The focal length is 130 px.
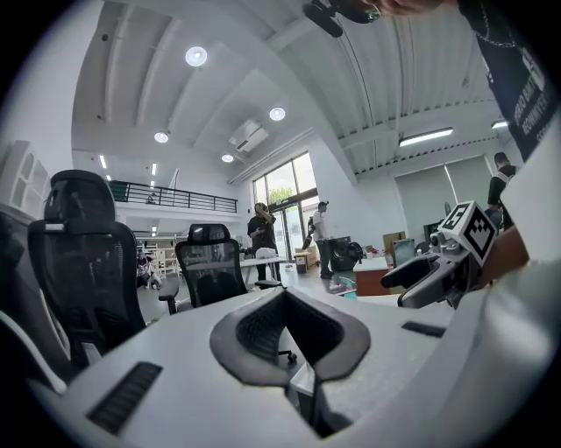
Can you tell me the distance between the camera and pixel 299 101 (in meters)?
1.15

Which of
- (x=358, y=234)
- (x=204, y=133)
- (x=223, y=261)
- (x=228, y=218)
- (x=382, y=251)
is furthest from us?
(x=228, y=218)

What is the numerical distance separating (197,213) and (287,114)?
544.9 centimetres

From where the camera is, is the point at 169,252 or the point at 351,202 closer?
the point at 351,202

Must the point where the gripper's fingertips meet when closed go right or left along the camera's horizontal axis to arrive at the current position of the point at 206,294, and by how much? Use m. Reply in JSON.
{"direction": "left", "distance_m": 0.548}

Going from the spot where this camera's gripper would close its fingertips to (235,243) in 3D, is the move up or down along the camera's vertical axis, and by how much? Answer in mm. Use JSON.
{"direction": "down", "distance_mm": 132}

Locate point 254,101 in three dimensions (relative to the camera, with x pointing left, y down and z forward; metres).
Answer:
(0.909, -4.176, 3.518)

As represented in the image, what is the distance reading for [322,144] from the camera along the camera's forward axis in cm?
432.7

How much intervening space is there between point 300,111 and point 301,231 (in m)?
4.20

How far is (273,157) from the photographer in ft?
17.86

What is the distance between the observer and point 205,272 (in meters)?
0.88

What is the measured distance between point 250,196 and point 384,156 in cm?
561.2

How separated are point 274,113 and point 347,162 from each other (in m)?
3.06

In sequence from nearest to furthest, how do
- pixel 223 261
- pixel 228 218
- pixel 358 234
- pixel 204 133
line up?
pixel 223 261
pixel 358 234
pixel 204 133
pixel 228 218

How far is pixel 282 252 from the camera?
18.118ft

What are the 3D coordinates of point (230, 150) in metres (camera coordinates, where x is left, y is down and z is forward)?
(2.514, -3.566, 5.808)

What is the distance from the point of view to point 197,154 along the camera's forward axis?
18.009ft

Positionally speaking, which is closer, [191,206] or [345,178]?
[345,178]

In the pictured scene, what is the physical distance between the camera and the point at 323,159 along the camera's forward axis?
170.02 inches

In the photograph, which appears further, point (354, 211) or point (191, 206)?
point (191, 206)

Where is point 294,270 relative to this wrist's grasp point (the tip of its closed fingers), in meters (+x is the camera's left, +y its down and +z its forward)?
(-0.386, 1.426, 3.855)

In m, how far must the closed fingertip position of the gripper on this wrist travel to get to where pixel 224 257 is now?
1.07

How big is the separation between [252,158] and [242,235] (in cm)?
382.3

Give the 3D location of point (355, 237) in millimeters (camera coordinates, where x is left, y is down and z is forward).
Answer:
(-2230, 432, 3684)

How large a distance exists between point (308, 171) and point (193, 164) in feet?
17.53

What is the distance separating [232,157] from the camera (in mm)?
5424

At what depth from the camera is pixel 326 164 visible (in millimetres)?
4250
